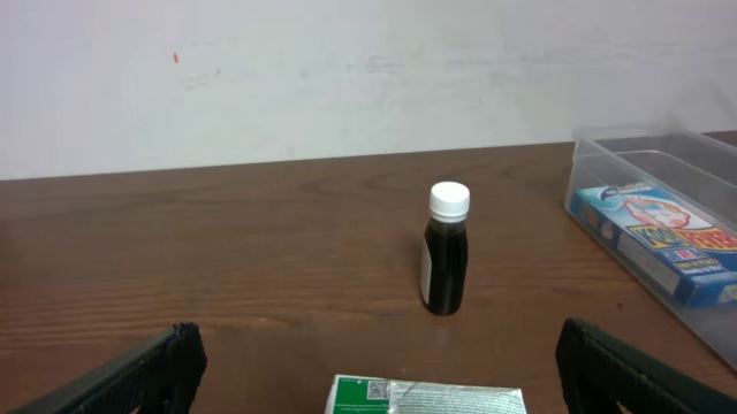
the bottle forward distance from tips along the tool axis	17.6 cm
the bottle side relative to gripper (left/right)	right
